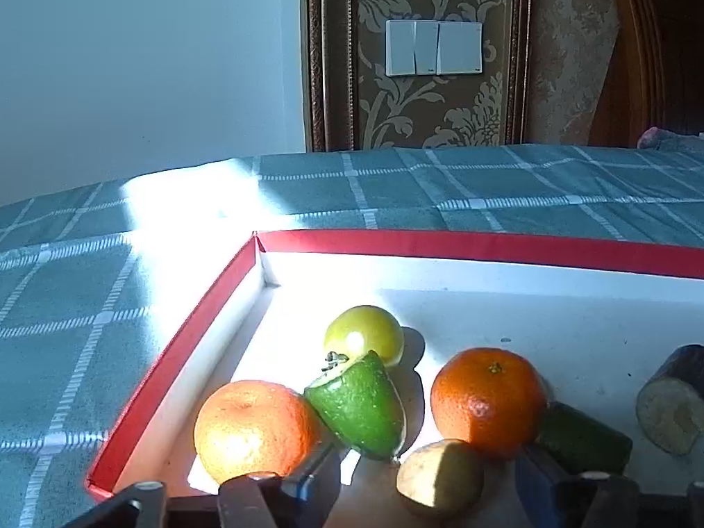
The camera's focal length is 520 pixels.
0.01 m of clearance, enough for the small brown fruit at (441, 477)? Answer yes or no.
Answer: No
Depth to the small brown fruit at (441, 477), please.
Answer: Approx. 16 cm
